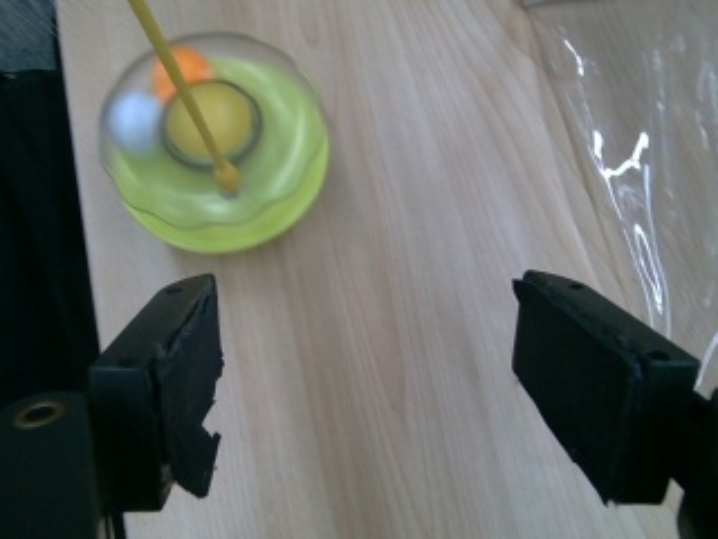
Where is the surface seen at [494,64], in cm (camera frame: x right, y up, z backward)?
(7.3, 11.1, -26.8)

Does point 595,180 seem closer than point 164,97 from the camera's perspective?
No

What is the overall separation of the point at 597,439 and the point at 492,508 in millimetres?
158

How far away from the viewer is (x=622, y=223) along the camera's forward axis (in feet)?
0.840

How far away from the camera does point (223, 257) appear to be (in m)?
0.221

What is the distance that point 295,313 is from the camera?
0.723 feet

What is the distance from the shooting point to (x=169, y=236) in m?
0.187

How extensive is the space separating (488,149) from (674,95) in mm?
117

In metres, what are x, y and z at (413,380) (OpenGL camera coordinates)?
(0.024, -0.050, -0.222)

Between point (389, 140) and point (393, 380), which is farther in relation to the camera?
point (389, 140)

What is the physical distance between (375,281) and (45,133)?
0.744 ft

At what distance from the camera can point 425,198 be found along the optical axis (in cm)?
24.4

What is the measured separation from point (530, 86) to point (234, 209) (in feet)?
0.598

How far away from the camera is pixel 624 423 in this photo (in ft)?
0.236

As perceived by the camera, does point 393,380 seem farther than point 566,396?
Yes

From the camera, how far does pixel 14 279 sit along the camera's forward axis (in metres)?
0.250

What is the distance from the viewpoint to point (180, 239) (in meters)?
0.186

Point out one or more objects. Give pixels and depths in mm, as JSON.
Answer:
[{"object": "thin yellow stick", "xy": [178, 77], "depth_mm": 166}, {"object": "toy", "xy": [218, 138], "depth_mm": 174}]
